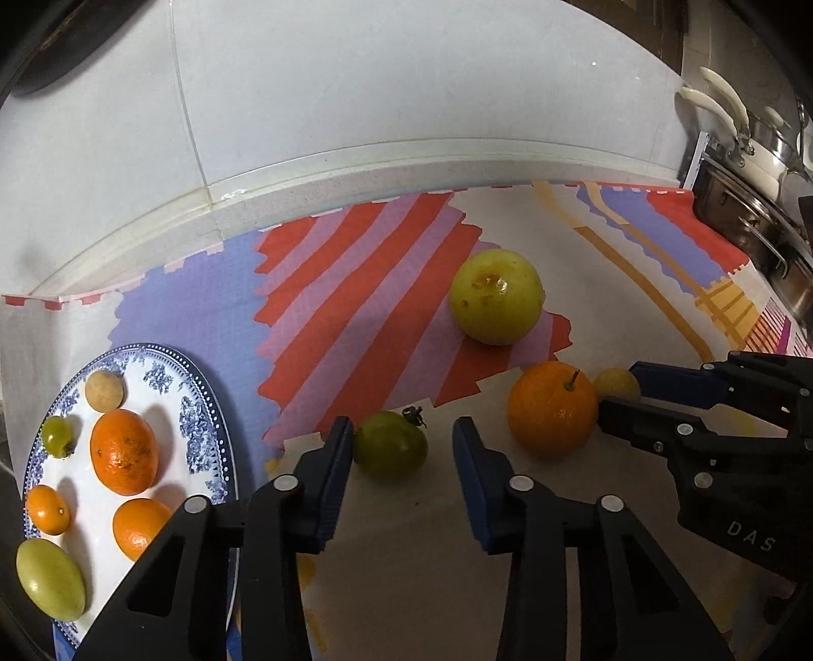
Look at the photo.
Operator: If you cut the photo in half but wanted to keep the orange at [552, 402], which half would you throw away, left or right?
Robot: left
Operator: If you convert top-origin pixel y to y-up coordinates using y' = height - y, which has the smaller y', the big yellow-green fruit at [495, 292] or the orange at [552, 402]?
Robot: the orange
